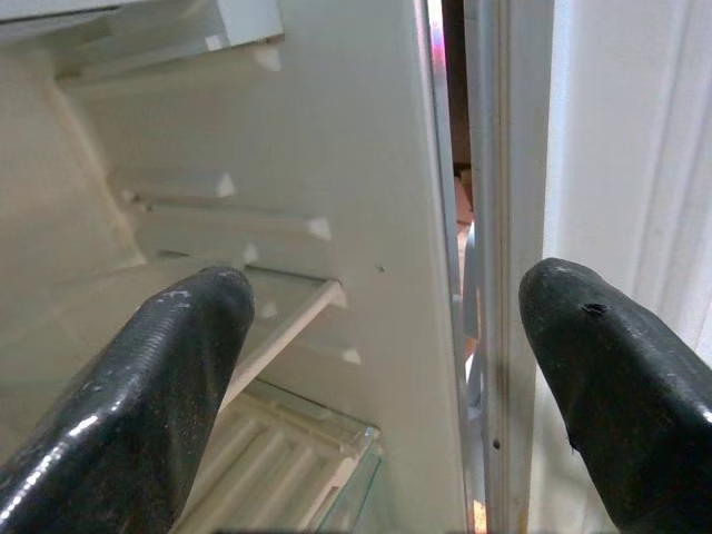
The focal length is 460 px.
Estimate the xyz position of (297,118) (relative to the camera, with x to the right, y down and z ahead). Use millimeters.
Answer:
(-40, -98, 286)

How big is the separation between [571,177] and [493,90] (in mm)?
59

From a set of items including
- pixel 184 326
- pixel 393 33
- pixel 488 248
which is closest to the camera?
pixel 184 326

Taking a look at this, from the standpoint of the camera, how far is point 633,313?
6.9 centimetres

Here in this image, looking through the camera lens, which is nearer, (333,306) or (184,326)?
(184,326)

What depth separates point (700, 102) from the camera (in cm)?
15.6

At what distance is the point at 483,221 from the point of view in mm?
271

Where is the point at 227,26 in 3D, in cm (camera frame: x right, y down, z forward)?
(-6.8, -12.5, 22.5)

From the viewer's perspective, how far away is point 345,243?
0.331 metres

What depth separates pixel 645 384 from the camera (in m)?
0.061

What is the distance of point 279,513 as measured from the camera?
0.376 m

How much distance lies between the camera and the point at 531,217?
0.253 metres

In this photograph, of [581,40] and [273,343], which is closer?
[581,40]

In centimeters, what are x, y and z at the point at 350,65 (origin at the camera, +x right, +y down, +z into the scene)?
(-0.5, -11.5, 24.7)

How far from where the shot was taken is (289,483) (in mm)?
398

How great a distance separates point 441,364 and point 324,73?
9.08 inches

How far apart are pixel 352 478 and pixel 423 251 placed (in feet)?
0.804

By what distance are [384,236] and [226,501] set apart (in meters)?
0.275

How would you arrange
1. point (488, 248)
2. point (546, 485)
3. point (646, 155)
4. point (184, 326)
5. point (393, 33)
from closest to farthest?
point (184, 326) < point (646, 155) < point (393, 33) < point (488, 248) < point (546, 485)

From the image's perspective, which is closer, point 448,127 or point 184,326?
point 184,326

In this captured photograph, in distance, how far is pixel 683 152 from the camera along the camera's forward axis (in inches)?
6.60

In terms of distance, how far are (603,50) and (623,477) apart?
0.177m

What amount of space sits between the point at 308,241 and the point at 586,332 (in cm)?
28.9
